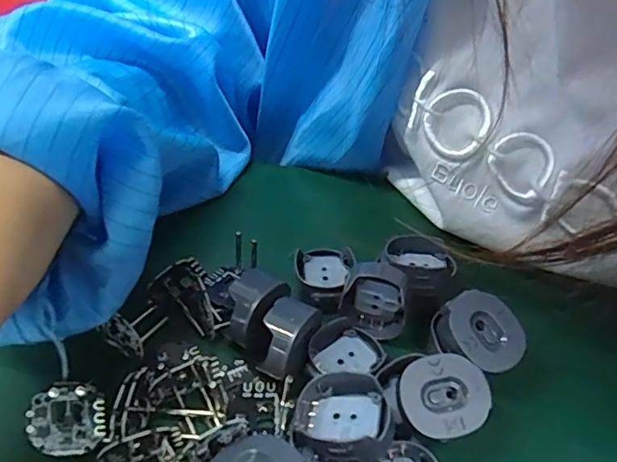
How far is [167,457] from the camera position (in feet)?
0.560

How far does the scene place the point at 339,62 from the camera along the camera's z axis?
0.241 m

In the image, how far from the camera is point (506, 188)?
217mm

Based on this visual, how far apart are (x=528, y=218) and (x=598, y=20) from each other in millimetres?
79

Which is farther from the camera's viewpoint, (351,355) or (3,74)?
(351,355)

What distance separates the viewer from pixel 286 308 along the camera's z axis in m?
0.186

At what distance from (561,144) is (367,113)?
82mm

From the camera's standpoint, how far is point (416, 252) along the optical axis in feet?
0.719

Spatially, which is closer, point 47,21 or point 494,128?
point 494,128

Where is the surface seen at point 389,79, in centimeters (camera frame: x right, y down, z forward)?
(3.3, -6.2, 22.3)

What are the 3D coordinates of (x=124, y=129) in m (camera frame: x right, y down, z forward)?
(-0.051, -0.028, 0.151)

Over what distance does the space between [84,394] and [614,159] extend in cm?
17.8

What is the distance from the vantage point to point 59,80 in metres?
0.143

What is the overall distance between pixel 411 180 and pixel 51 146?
166 millimetres

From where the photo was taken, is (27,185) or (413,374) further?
(413,374)

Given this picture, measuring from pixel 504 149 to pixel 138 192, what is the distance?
0.135 metres

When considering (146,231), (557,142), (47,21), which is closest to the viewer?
(146,231)

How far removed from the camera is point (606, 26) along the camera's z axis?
15.6 cm

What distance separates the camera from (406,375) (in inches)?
6.69

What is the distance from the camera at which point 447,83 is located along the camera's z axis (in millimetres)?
214

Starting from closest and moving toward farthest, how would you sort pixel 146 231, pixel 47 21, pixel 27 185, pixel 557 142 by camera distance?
pixel 27 185 → pixel 146 231 → pixel 557 142 → pixel 47 21

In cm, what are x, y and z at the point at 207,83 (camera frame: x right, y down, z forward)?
(-4.5, -6.6, 24.5)
